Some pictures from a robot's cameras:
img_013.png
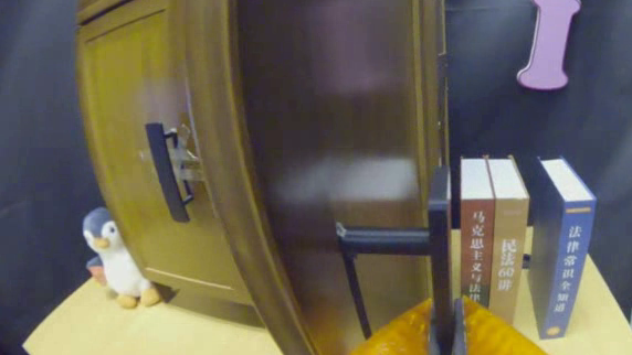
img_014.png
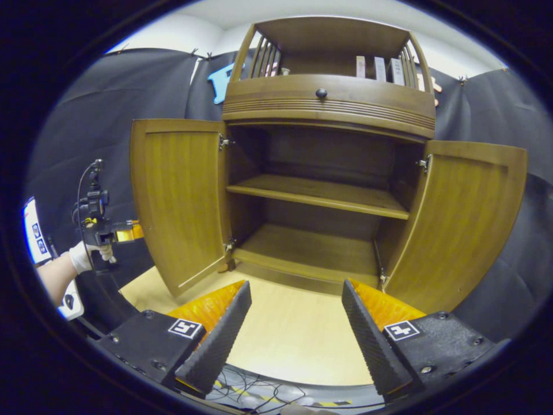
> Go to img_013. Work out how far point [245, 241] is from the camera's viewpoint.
Roughly 11.0 centimeters.
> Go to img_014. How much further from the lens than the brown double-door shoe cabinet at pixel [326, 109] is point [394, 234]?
Roughly 12.1 centimeters.
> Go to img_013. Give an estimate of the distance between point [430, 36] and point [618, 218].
Roughly 91.3 centimeters.
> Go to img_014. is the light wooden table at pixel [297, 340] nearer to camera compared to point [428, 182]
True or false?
False.
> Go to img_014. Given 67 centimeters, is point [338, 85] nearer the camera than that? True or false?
True.
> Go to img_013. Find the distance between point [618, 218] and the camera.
Roughly 72.3 centimeters.
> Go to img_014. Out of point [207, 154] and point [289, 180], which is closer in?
Point [207, 154].
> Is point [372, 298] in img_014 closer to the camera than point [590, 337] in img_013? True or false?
True.
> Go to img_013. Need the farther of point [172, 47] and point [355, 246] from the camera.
Point [172, 47].
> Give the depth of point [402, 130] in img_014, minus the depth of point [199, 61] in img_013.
22.4 centimeters.
